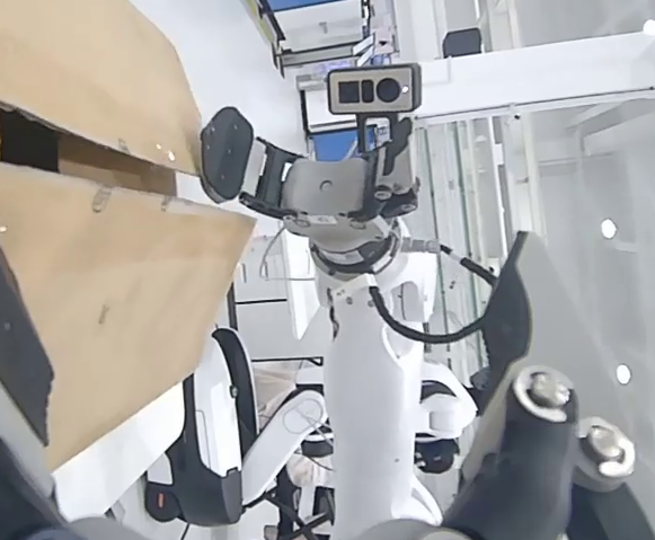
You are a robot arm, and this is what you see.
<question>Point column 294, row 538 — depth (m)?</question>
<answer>~2.70m</answer>
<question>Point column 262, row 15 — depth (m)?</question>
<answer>~4.80m</answer>
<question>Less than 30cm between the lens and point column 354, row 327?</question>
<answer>no</answer>
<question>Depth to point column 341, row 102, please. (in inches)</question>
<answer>~16in</answer>
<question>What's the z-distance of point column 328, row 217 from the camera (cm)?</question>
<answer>~35cm</answer>
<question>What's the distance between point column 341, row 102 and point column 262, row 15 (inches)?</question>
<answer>~196in</answer>
